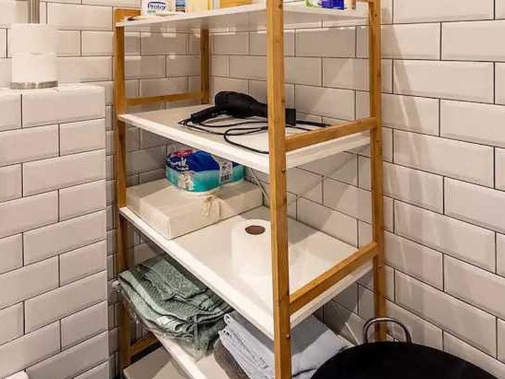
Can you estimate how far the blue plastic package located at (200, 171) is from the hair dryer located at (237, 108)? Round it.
0.2 m.
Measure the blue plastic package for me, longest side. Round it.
0.2 m.
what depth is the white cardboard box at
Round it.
1.4 m.
